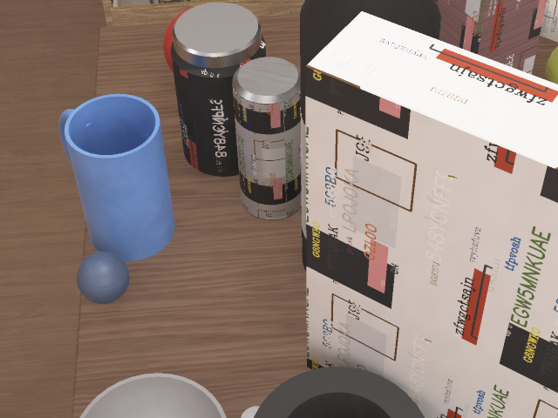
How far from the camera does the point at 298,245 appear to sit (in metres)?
0.808

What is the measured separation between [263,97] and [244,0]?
1285 millimetres

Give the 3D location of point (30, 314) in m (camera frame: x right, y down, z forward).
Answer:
(-0.421, 0.179, 1.700)

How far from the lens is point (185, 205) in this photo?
0.840 metres

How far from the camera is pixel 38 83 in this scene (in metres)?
2.114

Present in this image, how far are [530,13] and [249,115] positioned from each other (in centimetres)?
23.2

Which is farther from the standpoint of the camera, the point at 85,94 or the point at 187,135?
the point at 85,94

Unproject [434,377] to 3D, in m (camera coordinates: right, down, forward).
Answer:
(0.099, 0.107, 0.639)

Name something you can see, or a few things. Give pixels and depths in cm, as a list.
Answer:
- mug (122,180): 73.4 cm
- ball (103,278): 74.4 cm

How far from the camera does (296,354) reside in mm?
736

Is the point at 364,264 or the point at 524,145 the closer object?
the point at 524,145

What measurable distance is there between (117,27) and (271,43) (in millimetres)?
158

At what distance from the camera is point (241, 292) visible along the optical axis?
776 millimetres

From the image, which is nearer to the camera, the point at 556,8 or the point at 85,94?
the point at 556,8

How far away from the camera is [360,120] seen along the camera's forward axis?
20.70 inches

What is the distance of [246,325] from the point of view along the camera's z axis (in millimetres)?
755

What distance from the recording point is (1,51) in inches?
86.18

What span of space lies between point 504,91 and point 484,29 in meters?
0.264
